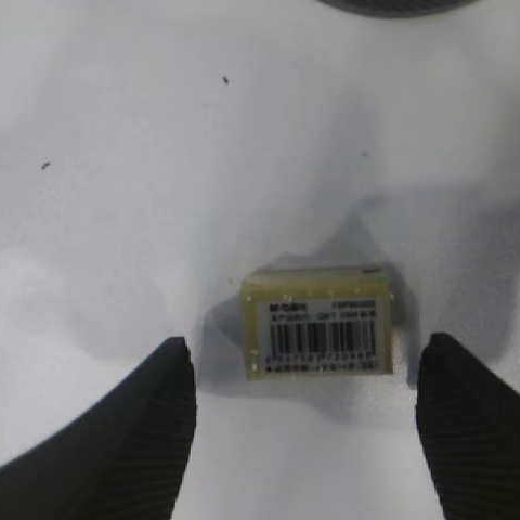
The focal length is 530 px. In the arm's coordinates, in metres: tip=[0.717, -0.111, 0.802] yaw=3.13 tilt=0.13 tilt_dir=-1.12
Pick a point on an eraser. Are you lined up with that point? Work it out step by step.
Eraser: pixel (319, 330)
Spot straight below the gripper: (302, 351)
Offset right in the image ~ 0.004 m
Offset up in the image ~ 0.009 m
Image right, in the arm's axes = (cos(yaw), sin(yaw)) = (cos(3.13), sin(3.13)) = (-1.000, 0.012)
Image up, in the arm's axes = (-sin(yaw), cos(yaw)) = (-0.012, -1.000)
Move = offset right * image right + offset up * image up = 0.004 * (-1.000, 0.012) + 0.009 * (-0.012, -1.000) = (-0.004, -0.009) m
New position = tip + move = (0.717, -0.111) + (-0.004, -0.009) = (0.713, -0.120) m
Length of the move = sqrt((-0.004)**2 + (-0.009)**2) = 0.010 m
Lined up (within 0.02 m)? 0.010 < 0.02, so yes
